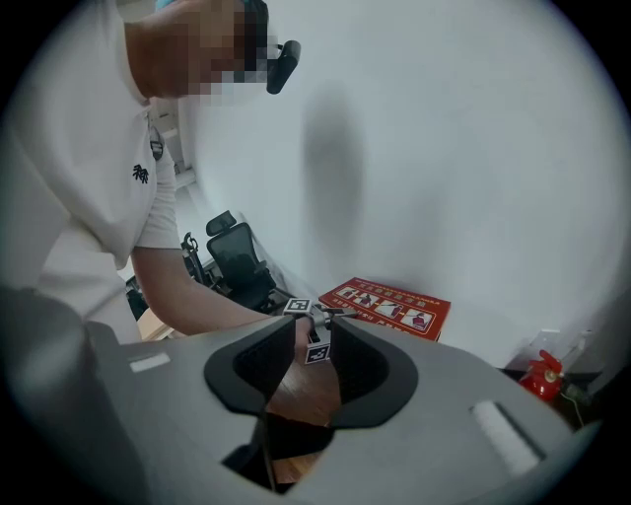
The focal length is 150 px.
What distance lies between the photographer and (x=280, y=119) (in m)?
0.47

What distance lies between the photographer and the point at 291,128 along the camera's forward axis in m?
0.47

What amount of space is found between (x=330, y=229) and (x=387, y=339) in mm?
553

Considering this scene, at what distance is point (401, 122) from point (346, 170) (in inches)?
8.39

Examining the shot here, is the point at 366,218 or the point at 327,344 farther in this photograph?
the point at 366,218

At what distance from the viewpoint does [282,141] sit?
20.73 inches

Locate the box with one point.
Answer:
(389, 304)

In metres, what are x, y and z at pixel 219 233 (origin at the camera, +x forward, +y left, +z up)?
(1.337, 0.975, 0.175)

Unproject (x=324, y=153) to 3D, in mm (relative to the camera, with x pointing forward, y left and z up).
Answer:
(455, -28, 332)

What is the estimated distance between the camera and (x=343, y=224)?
55.2 cm

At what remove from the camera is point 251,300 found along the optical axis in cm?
155.3

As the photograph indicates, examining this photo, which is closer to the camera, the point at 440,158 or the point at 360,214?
the point at 440,158

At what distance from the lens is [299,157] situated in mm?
522

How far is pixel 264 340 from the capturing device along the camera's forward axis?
7.3 cm

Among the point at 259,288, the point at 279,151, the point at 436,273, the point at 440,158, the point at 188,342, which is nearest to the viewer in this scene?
the point at 188,342

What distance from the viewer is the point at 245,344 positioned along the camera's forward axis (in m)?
0.06

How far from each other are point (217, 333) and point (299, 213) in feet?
2.14

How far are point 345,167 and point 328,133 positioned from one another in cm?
12.6
